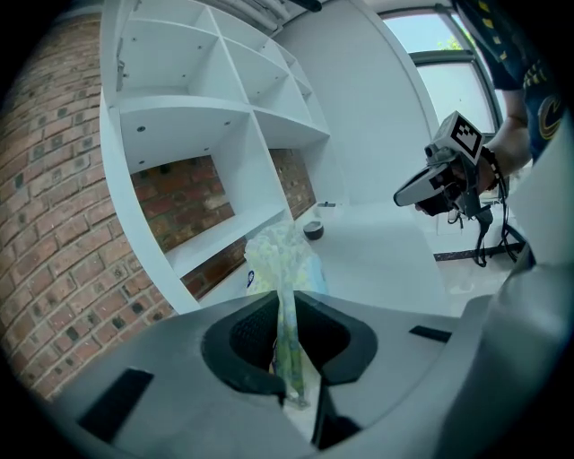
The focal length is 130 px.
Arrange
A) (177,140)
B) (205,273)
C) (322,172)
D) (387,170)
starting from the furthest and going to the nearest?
(322,172), (387,170), (205,273), (177,140)

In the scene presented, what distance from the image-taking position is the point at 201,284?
429 millimetres

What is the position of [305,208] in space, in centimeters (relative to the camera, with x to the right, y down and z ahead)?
(15.2, -14.9, 106.0)

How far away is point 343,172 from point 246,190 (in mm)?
734

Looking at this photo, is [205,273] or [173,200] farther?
[205,273]

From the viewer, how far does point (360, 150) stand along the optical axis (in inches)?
28.61

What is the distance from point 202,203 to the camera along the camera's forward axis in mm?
456

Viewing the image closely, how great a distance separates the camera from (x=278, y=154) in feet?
2.745

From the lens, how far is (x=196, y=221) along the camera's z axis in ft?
1.440

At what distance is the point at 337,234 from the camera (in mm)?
631

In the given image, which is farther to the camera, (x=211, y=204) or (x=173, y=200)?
(x=211, y=204)

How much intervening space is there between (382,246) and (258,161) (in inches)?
20.06

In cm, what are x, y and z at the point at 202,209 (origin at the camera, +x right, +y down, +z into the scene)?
(-31.2, -6.6, 45.7)

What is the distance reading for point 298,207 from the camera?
0.982 m

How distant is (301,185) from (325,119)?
0.500m

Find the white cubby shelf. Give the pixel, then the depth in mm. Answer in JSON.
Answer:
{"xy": [207, 153], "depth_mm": 375}

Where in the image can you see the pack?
[282, 261]

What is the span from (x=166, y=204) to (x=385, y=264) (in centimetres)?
73.2

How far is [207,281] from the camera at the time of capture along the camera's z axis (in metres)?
0.450
